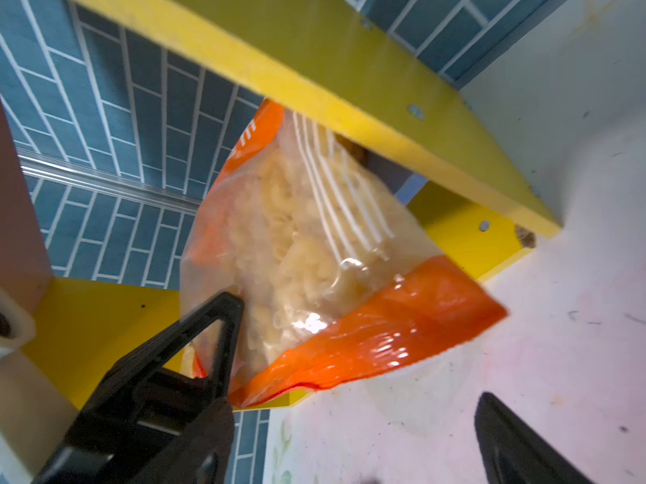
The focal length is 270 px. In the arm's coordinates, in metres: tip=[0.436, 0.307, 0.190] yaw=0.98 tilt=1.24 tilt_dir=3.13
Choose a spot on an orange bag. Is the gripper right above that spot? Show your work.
Orange bag: at (304, 237)
Going straight down, the gripper lands at: (572, 399)
Gap right in the picture ~ -0.015 m
Gap up in the picture ~ 0.066 m
Picture right, in the arm's axes = (cos(yaw), sin(yaw)) = (cos(0.98), sin(0.98)) = (0.557, 0.830)
Picture up, in the arm's axes = (-sin(yaw), cos(yaw)) = (-0.830, 0.557)
Move = gap right * picture right + gap up * picture up = -0.015 * (0.557, 0.830) + 0.066 * (-0.830, 0.557) = (-0.063, 0.024) m
Target = tip + move = (0.436, 0.307) + (-0.063, 0.024) = (0.373, 0.331) m
Length of the move = sqrt((-0.063)**2 + 0.024**2) = 0.067 m
Lined up (within 0.02 m)? 0.067 >= 0.02, so no
